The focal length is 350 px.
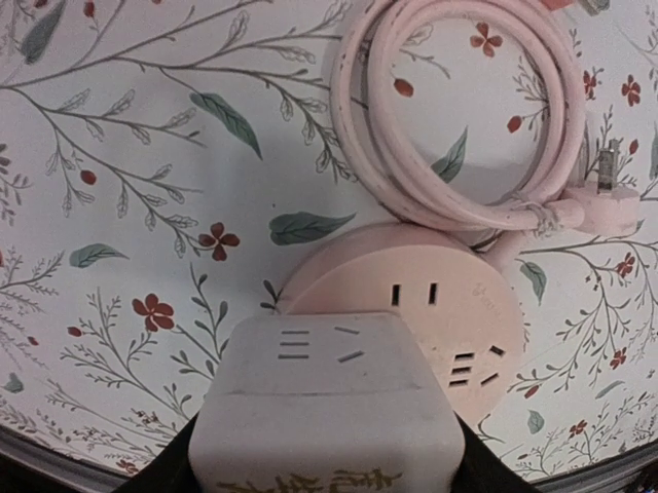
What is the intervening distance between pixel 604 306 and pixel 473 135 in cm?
13.2

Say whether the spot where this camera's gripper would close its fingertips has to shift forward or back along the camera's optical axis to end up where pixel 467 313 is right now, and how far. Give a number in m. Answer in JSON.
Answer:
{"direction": "forward", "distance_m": 0.021}

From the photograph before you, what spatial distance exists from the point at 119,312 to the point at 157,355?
2.7 cm

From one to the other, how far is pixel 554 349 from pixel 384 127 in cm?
15.3

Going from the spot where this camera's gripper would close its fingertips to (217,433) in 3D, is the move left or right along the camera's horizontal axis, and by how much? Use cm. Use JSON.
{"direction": "left", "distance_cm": 2.1}

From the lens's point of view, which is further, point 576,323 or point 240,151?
point 576,323

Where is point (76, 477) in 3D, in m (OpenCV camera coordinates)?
(-0.186, 0.176, 0.174)

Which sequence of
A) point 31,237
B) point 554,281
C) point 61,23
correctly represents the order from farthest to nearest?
point 554,281 → point 31,237 → point 61,23

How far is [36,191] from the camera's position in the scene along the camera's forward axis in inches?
4.66

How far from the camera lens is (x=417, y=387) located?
71 mm

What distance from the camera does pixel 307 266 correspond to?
126mm

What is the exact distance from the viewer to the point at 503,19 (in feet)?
0.355

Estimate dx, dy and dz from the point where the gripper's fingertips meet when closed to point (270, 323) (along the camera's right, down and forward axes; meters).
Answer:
(-0.016, -0.029, 0.007)

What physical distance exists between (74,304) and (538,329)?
229 millimetres

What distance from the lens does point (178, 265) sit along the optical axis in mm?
133

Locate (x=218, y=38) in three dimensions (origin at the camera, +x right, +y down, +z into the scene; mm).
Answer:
(-39, -74, 109)

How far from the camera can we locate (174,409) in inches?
6.06

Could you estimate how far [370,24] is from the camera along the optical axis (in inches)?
4.31

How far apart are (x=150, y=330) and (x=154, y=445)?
0.083m

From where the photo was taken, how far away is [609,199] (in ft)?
0.333

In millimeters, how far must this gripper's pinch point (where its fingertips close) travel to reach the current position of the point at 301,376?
30

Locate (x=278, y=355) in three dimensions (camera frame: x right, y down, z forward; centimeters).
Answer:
(-1.2, 2.8, 8.3)

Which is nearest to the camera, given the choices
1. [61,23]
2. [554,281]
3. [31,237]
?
[61,23]

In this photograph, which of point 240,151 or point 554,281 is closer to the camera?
point 240,151

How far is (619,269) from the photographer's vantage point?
0.149 metres

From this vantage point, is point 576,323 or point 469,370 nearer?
point 469,370
